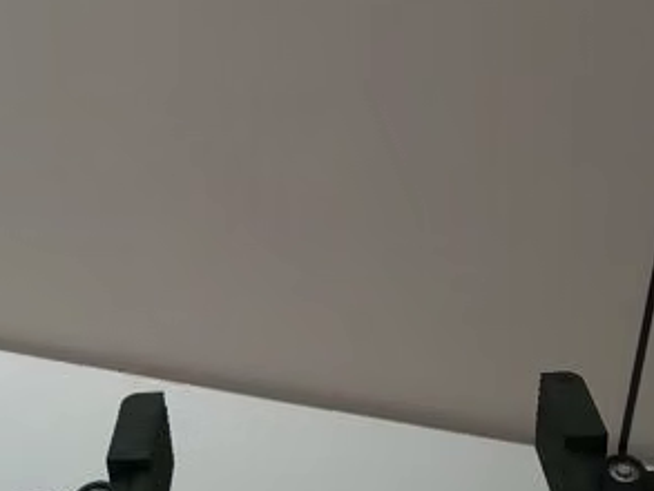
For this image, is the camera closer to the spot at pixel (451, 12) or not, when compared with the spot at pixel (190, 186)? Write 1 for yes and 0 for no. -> 1
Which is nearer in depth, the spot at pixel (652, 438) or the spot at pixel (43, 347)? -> spot at pixel (652, 438)
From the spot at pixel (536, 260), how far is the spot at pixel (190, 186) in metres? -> 0.193
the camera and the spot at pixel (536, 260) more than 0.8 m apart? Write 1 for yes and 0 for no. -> 0
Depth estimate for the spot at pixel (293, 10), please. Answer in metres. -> 0.440
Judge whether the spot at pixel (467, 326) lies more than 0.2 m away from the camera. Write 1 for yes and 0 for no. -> 1
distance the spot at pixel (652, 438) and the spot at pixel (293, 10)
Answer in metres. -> 0.300
